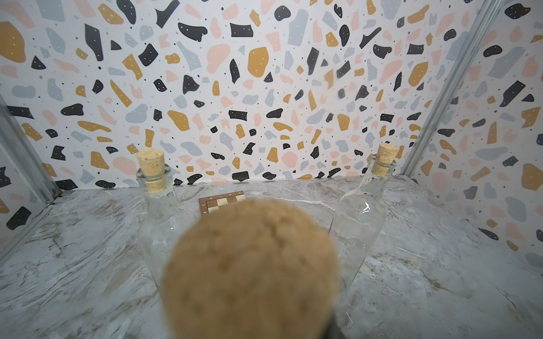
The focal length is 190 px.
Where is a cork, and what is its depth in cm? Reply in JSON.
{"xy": [387, 151], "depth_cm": 22.6}
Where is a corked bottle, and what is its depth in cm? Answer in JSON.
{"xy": [361, 211], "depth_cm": 26.5}
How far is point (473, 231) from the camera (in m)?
0.526
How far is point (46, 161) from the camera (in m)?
0.491
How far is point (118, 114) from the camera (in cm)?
47.3
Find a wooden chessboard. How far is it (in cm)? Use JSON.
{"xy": [212, 202], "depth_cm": 48.3}
